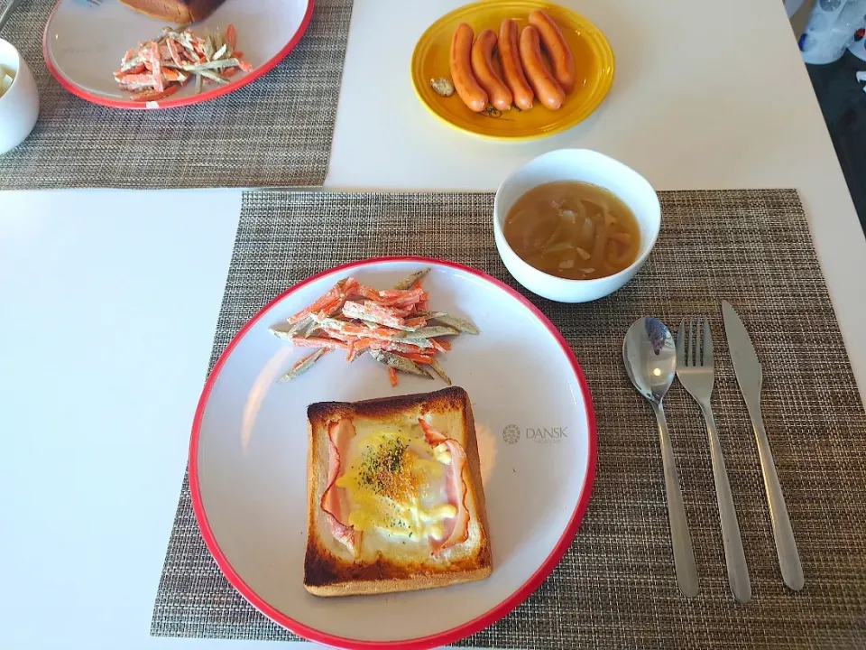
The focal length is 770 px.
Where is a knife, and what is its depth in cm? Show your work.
Position in the image: (765, 455)
Edge pixels: (730, 303), (797, 590)
Apparent size = √((797 - 730)² + (590 - 303)²) = 295 px
Physical size ≈ 18.5 cm
Distance = focal length × physical size / apparent size = 770 × 18.5 / 295 = 48.3 cm
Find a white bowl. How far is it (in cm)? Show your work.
Position in the image: (589, 174)
Edge pixels: (506, 266), (640, 174)
Apparent size = √((640 - 506)² + (266 - 174)²) = 163 px
Physical size ≈ 11.0 cm
Distance = focal length × physical size / apparent size = 770 × 11.0 / 163 = 52.0 cm
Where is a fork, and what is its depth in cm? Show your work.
Position in the image: (701, 394)
Edge pixels: (690, 320), (744, 602)
Apparent size = √((744 - 690)² + (602 - 320)²) = 287 px
Physical size ≈ 17.8 cm
Distance = focal length × physical size / apparent size = 770 × 17.8 / 287 = 47.8 cm
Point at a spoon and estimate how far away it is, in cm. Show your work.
Position in the image: (655, 386)
Edge pixels: (644, 316), (690, 595)
Apparent size = √((690 - 644)² + (595 - 316)²) = 283 px
Physical size ≈ 18.6 cm
Distance = focal length × physical size / apparent size = 770 × 18.6 / 283 = 50.6 cm
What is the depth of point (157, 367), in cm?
54.4
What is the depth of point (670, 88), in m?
0.65
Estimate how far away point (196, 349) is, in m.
0.55
